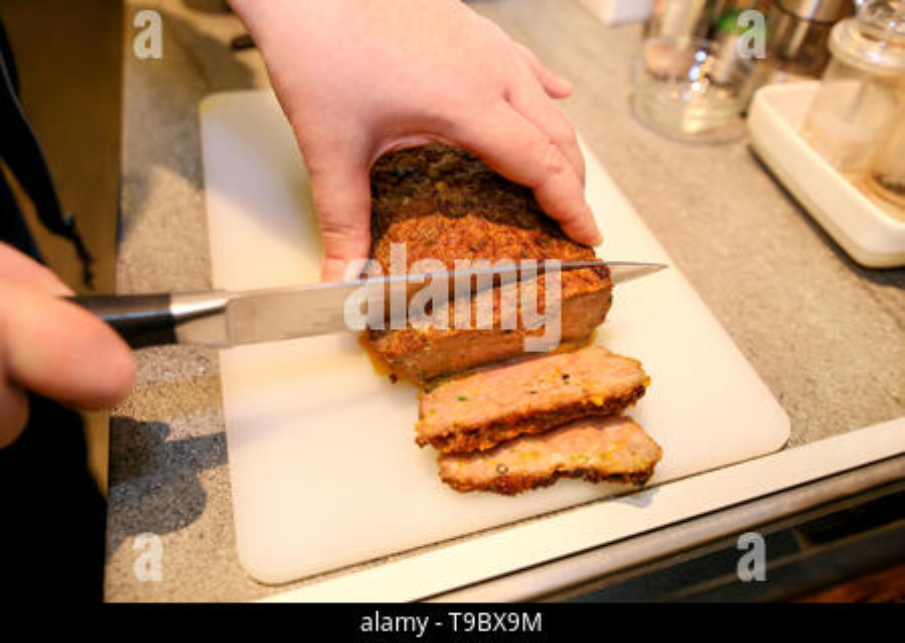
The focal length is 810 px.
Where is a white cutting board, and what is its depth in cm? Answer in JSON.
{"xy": [363, 420], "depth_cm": 37.5}
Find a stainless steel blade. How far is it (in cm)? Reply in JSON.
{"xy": [379, 290], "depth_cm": 35.0}
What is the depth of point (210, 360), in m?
0.396
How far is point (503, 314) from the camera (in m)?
0.359
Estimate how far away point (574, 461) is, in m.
0.347
